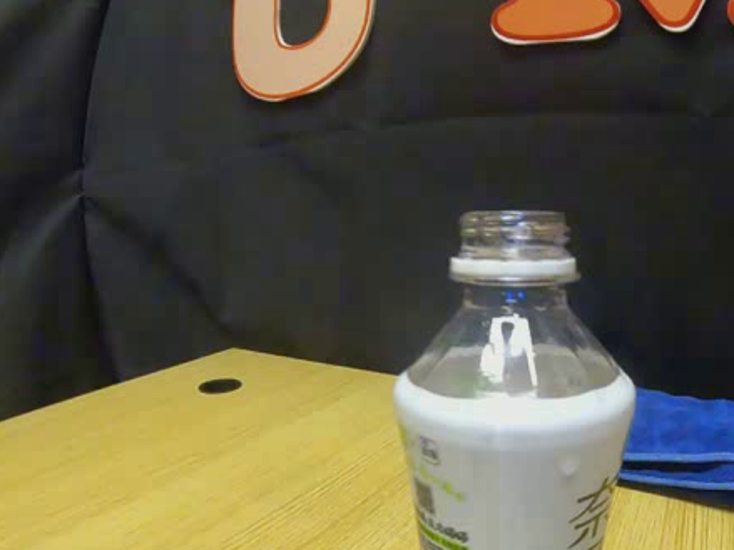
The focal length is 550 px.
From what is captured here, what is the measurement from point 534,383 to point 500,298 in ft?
0.077

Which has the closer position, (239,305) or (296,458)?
(296,458)

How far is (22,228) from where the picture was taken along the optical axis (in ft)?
2.653

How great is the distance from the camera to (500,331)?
0.369 ft

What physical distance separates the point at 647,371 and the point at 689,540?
21.3 cm

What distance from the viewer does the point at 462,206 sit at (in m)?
0.508

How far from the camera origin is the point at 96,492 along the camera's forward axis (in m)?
0.407

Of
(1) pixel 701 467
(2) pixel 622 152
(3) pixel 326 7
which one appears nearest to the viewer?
(1) pixel 701 467

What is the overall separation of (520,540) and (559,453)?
0.028 m

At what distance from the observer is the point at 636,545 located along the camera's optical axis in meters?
0.262

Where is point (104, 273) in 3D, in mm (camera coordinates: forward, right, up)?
(927, -492, 22)

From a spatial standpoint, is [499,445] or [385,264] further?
[385,264]

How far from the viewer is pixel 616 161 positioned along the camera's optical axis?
0.417m

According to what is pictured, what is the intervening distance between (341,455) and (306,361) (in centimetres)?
28.2

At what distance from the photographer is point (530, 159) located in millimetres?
460

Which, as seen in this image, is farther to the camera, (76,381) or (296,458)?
(76,381)

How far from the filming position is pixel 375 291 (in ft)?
1.961

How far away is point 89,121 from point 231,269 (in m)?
0.516

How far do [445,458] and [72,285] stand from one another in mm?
941

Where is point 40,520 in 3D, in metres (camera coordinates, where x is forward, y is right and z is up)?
(0.356, -0.294, -0.213)

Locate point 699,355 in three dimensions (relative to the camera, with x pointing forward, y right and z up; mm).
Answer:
(403, 289, -73)

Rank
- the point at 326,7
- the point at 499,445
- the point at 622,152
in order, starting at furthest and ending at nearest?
the point at 326,7 > the point at 622,152 > the point at 499,445

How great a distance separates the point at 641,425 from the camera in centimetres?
36.7
